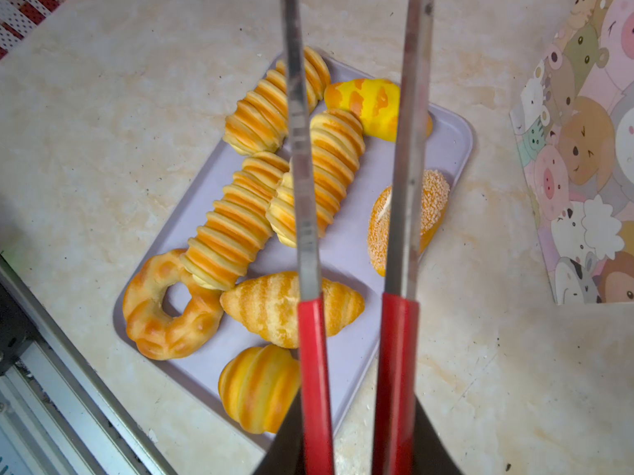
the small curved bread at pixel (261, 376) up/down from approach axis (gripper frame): Down by 12.3 cm
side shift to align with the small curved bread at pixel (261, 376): Left by 7.7 cm
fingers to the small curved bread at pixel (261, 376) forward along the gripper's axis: 10.0 cm
